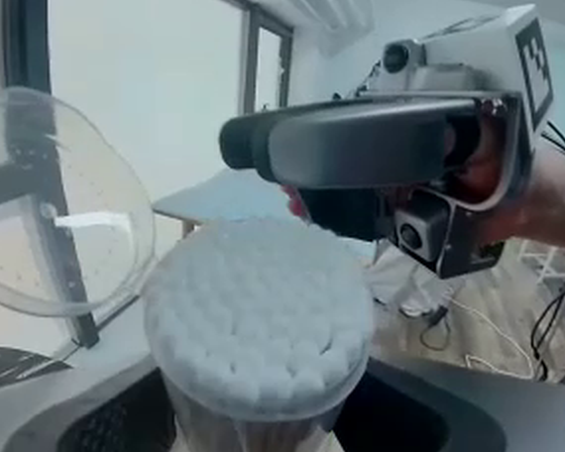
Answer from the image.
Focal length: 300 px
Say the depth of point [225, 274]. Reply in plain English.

Point [225, 274] has a depth from the camera of 6.5 centimeters.

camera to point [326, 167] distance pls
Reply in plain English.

In this image, the depth of point [326, 167] is roughly 10.9 centimeters.

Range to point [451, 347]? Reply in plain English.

The camera sees point [451, 347] at a depth of 145.0 centimeters.

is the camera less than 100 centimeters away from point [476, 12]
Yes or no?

No

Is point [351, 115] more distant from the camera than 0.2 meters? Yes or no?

No

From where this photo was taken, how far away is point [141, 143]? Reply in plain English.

Looking through the camera, point [141, 143] is about 128.8 centimeters away.

